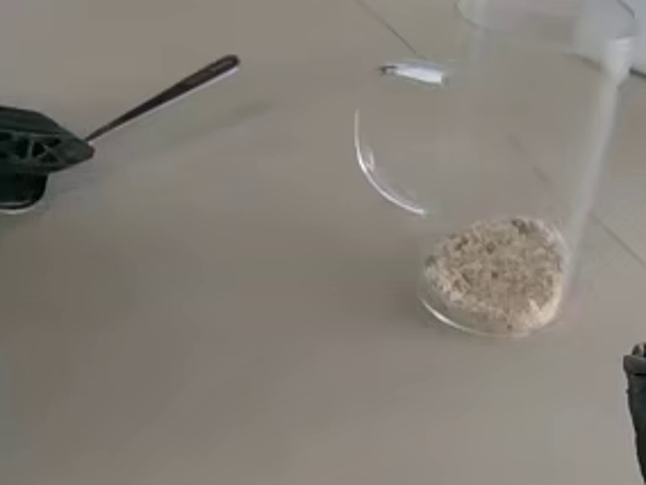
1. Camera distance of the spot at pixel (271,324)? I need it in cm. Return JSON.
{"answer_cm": 36.7}
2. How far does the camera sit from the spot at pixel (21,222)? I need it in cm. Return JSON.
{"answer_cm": 41.6}
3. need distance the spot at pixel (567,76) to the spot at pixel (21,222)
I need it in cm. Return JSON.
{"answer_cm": 24.9}
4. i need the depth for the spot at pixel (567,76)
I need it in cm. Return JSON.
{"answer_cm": 31.9}
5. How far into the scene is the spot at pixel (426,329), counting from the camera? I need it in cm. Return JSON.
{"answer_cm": 37.1}
